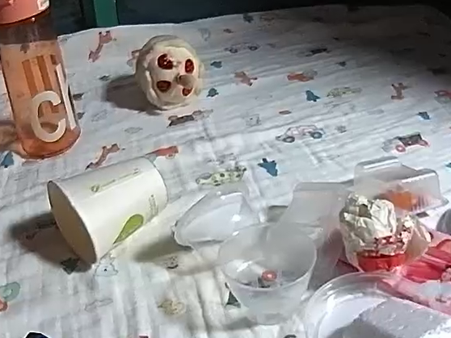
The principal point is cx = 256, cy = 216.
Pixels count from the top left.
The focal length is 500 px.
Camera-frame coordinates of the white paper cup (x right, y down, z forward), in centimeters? (-12.6, 0.6, 36.9)
